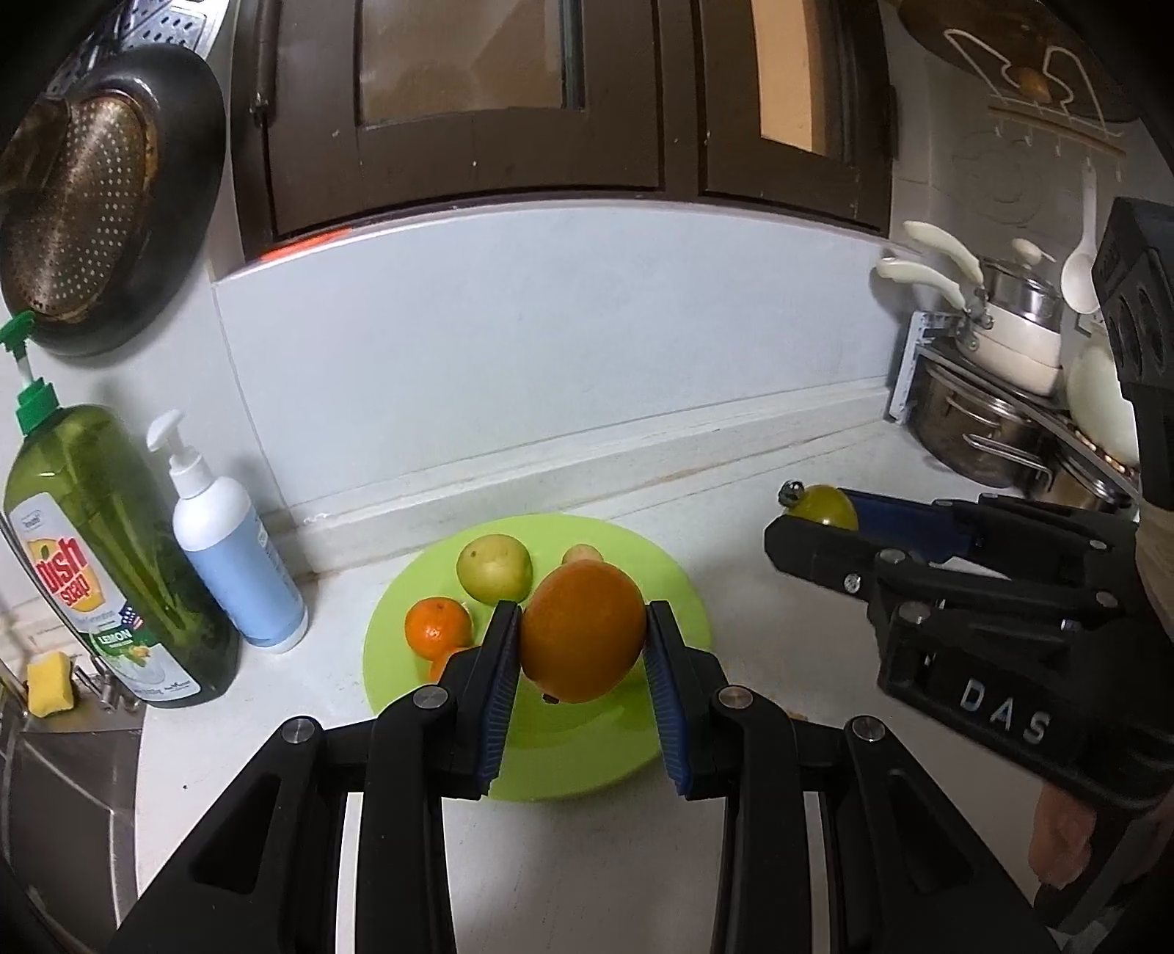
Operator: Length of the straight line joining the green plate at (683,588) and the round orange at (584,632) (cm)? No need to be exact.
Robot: Just about 21 cm.
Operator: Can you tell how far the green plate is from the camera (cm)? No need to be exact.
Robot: It's roughly 30 cm from the lens.
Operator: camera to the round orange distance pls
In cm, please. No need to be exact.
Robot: About 10 cm from the camera.
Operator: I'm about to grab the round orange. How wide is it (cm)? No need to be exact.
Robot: 3 cm
